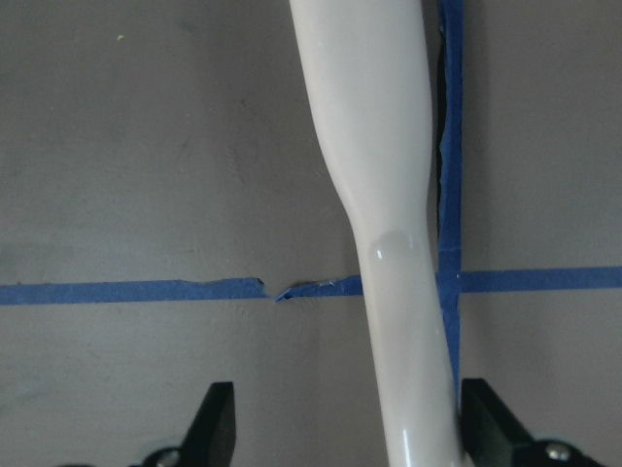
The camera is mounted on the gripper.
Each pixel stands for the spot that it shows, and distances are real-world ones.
spatial distance the point at (543, 91) to the point at (94, 84): 0.187 metres.
spatial distance the point at (562, 308) to the point at (460, 301): 0.045 metres.
spatial distance the point at (449, 59) to the point at (419, 436): 0.140 metres.
